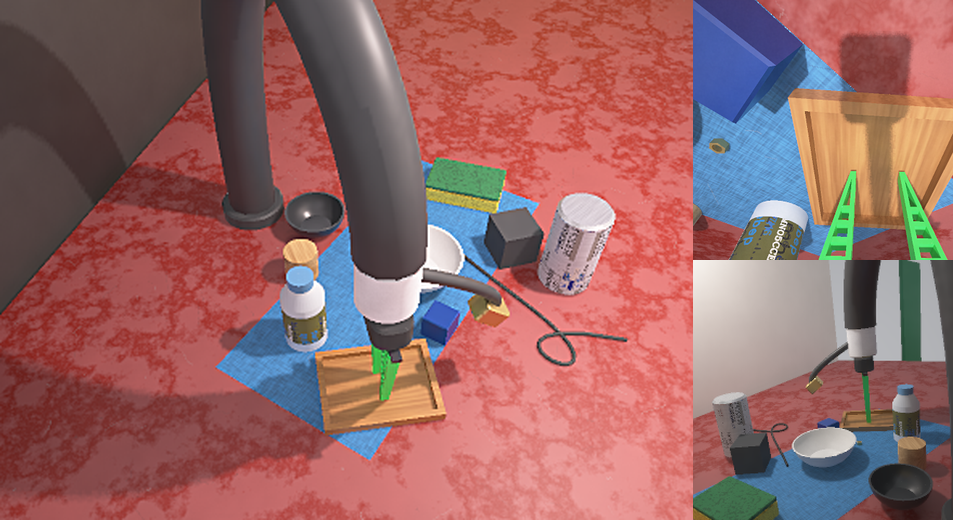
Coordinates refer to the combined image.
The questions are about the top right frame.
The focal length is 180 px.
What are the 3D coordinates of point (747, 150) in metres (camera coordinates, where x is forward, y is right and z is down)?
(0.145, -0.051, 0.015)

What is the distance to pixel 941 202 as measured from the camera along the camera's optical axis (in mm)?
143

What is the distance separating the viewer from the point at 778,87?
0.107m

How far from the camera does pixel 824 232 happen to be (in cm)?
21.0

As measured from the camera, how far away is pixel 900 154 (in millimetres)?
115

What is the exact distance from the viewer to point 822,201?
0.165 m

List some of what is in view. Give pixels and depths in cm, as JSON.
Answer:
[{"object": "tray", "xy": [879, 149], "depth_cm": 11.6}, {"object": "cube", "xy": [715, 51], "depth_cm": 6.5}, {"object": "nut", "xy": [720, 143], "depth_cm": 13.9}]

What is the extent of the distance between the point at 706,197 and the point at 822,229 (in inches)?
4.55

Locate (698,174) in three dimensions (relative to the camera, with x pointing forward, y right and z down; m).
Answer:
(0.174, -0.097, 0.036)

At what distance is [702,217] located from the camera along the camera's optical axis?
0.743ft

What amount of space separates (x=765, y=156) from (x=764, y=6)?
0.096 metres

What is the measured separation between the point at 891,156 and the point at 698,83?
10.5cm

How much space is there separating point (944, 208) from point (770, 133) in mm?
164

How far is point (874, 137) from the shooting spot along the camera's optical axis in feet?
0.363

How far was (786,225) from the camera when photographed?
166 millimetres
